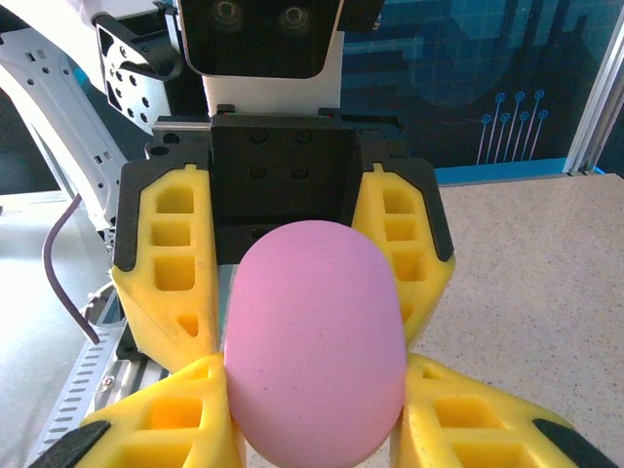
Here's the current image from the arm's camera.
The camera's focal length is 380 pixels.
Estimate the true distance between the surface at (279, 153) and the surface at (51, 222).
0.743 m
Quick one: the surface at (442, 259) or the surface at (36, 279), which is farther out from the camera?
the surface at (36, 279)
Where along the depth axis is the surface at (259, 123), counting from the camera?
0.135 m
